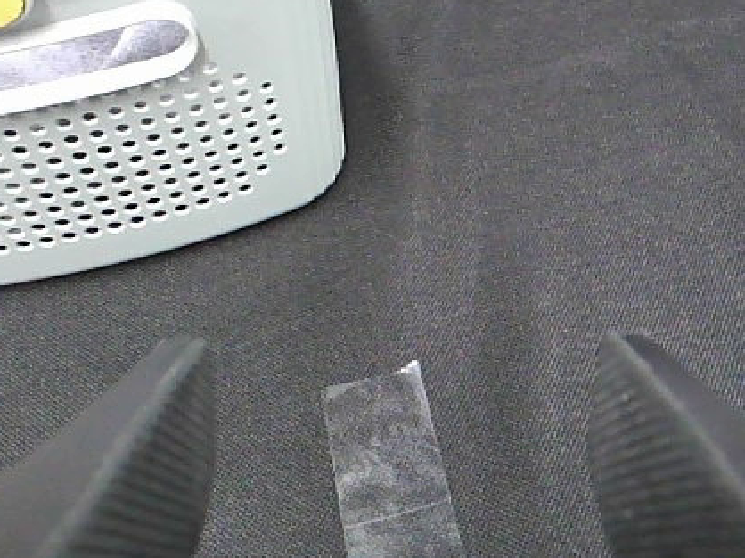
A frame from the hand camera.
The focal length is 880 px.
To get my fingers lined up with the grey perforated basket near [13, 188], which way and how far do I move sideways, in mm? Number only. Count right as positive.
-157
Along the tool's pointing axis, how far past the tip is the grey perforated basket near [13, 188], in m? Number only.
0.242
